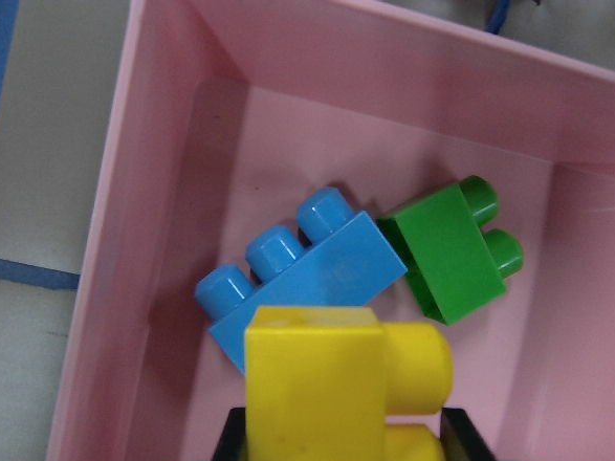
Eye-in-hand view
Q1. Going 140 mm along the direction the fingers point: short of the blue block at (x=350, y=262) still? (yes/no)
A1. no

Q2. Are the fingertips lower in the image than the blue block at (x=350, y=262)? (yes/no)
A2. yes

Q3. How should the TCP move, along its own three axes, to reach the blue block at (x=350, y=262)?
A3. right by 4 mm, up by 44 mm, forward by 83 mm

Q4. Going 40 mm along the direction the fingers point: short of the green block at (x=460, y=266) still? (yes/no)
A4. yes

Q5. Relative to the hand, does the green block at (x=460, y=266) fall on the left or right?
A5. right

